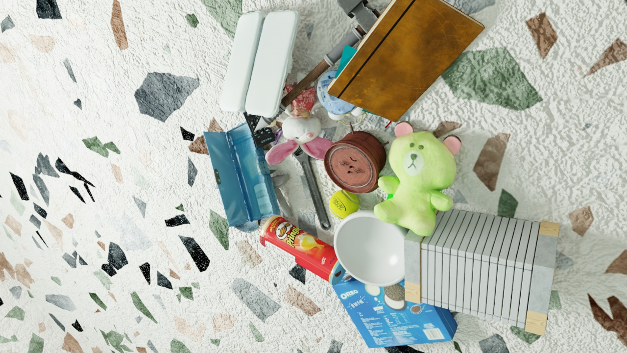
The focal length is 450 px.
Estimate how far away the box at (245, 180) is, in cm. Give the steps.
Edges: (231, 128), (257, 220)
Physical size parallel to the image plane ≈ 21.9 cm
Size in pixels = sqrt((257 - 231)^2 + (220 - 128)^2) = 96 px
Distance from the camera = focal length * physical size / size in pixels = 450 * 21.9 / 96 = 102.7 cm
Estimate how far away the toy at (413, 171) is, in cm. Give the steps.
Edges: (450, 135), (421, 236)
Physical size parallel to the image plane ≈ 19.7 cm
Size in pixels = sqrt((450 - 421)^2 + (236 - 135)^2) = 105 px
Distance from the camera = focal length * physical size / size in pixels = 450 * 19.7 / 105 = 84.4 cm
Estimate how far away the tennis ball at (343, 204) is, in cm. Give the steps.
Edges: (328, 204), (359, 204)
Physical size parallel to the image plane ≈ 6.7 cm
Size in pixels = 359 - 328 = 31 px
Distance from the camera = focal length * physical size / size in pixels = 450 * 6.7 / 31 = 97.3 cm
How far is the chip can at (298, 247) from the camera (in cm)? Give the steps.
Edges: (261, 225), (345, 273)
Physical size parallel to the image plane ≈ 23.3 cm
Size in pixels = sqrt((345 - 261)^2 + (273 - 225)^2) = 97 px
Distance from the camera = focal length * physical size / size in pixels = 450 * 23.3 / 97 = 108.1 cm
